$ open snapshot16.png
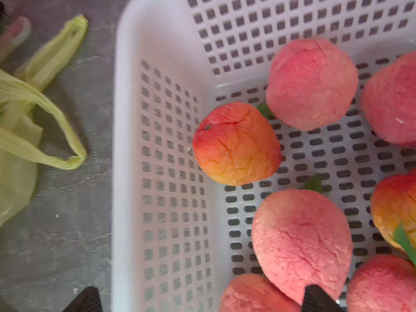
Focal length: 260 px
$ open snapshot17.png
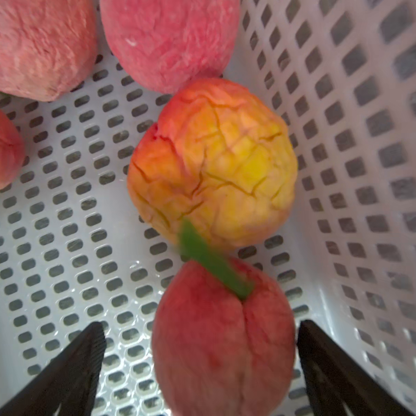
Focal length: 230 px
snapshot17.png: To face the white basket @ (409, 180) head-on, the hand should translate 6.4 centimetres to the right and 6.2 centimetres up.
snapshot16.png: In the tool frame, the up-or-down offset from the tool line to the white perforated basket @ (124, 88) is 4.5 centimetres up.
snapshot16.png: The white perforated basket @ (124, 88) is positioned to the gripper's left.
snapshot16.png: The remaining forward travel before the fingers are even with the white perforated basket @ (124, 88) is 11.7 centimetres.
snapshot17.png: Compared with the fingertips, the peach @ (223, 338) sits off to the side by 0.8 centimetres to the right.
